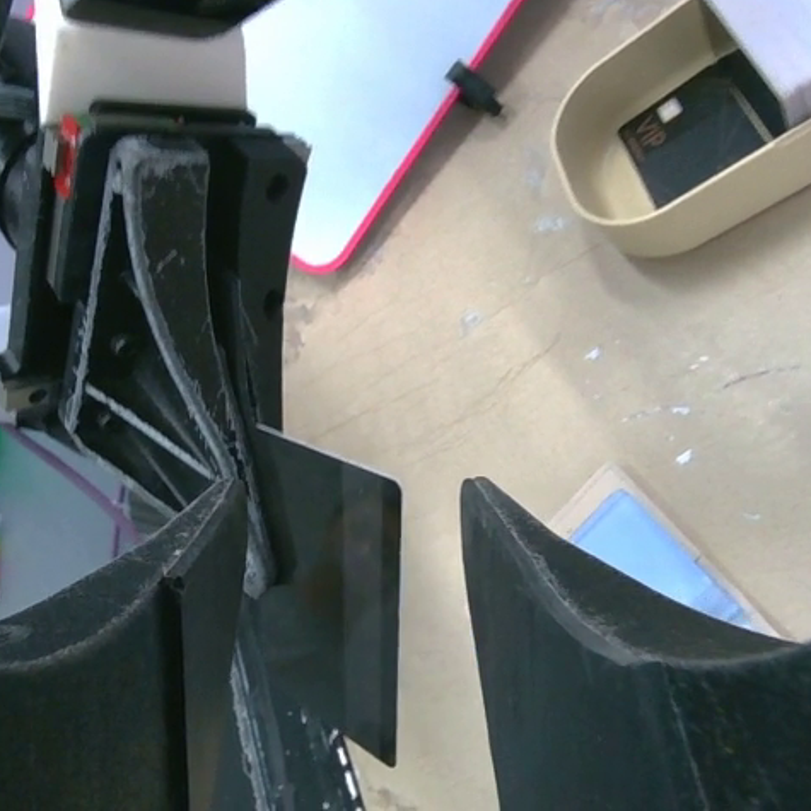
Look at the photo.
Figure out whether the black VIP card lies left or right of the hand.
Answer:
right
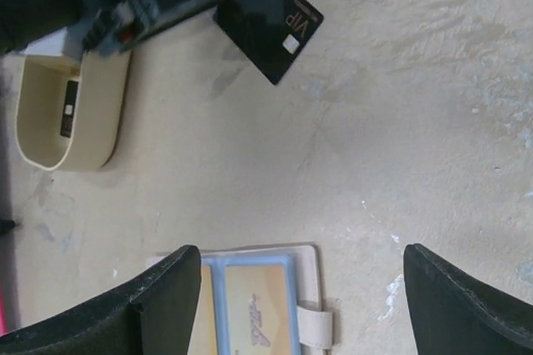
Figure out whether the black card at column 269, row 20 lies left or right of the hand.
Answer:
left
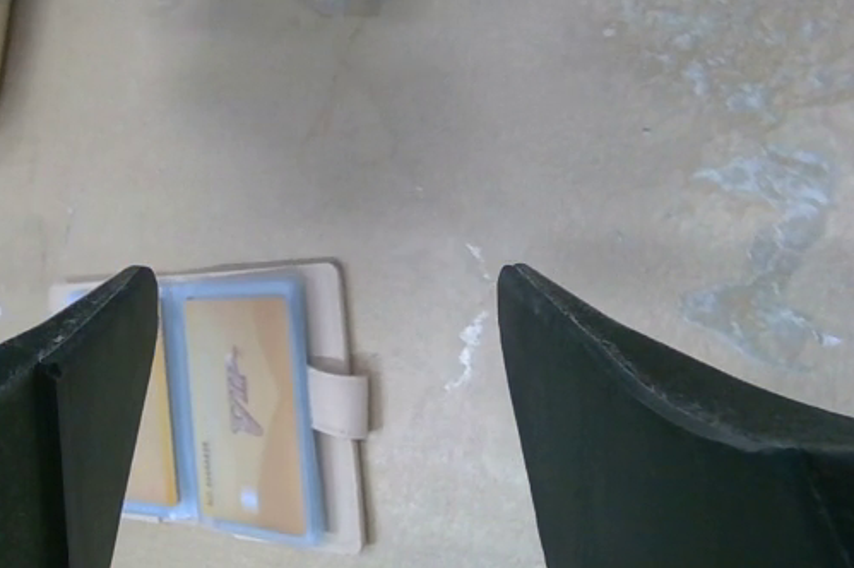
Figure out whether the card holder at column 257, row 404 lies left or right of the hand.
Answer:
left
